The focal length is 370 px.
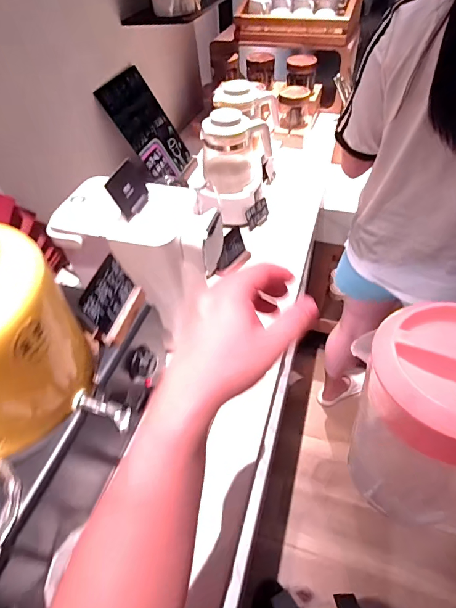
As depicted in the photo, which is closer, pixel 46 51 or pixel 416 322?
pixel 416 322

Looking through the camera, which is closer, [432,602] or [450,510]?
[432,602]

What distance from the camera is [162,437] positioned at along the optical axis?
258 millimetres

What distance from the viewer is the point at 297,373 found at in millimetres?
1677

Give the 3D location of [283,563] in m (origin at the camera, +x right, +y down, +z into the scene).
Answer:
(0.193, 0.899, 1.283)

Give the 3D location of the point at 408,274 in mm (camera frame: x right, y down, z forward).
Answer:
(439, -73, 902)

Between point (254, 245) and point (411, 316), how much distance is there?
2.200ft

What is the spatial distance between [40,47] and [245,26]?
0.92m

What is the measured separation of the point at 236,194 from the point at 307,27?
0.90 m

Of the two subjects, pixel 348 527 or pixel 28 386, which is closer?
pixel 28 386

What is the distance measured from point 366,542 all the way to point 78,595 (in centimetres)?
140.1

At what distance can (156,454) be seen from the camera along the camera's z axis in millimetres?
257

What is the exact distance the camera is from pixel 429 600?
1.20 m

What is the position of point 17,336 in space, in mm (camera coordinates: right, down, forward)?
(-203, 31, 358)

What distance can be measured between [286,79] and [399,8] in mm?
828

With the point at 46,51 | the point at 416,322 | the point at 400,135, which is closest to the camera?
the point at 416,322

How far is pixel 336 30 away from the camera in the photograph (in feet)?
4.40

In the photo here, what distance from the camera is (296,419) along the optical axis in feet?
5.20

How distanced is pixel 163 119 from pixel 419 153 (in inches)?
30.73

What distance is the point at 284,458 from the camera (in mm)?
1477

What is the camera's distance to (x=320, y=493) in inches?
56.13

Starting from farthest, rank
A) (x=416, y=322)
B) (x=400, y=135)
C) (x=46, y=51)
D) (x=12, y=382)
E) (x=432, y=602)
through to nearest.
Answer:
(x=432, y=602)
(x=46, y=51)
(x=400, y=135)
(x=12, y=382)
(x=416, y=322)

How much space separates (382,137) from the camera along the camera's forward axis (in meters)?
0.75
